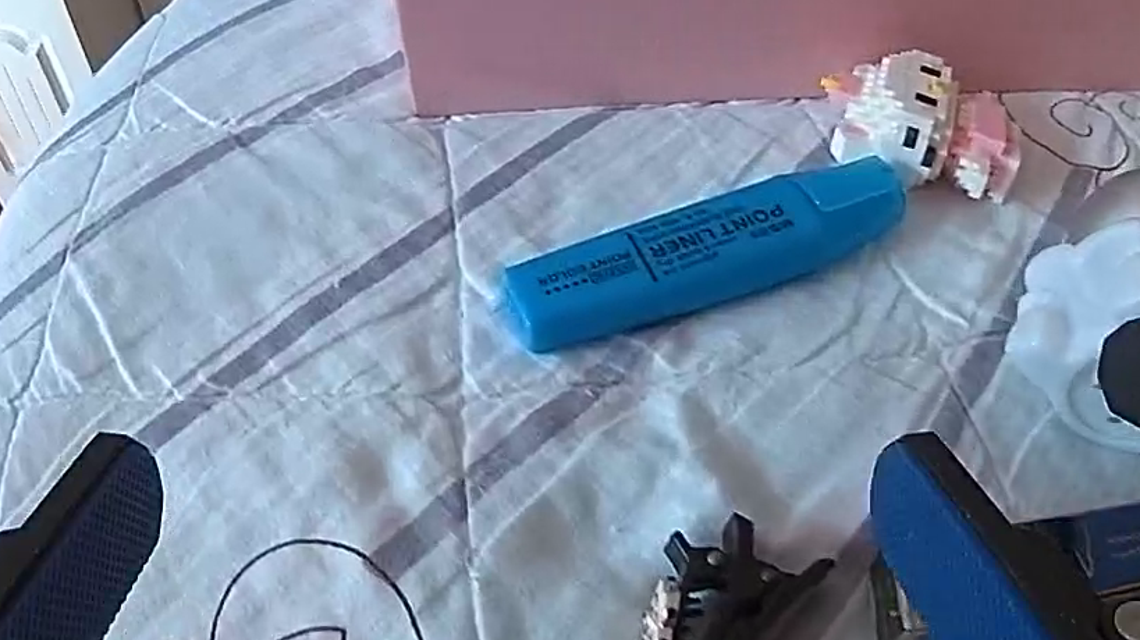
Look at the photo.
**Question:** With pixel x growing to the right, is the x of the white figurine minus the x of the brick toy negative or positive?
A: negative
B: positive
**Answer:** B

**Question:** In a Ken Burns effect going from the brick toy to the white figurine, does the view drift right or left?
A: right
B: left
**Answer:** A

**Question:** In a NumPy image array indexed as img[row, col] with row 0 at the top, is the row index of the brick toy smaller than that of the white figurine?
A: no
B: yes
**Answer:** B

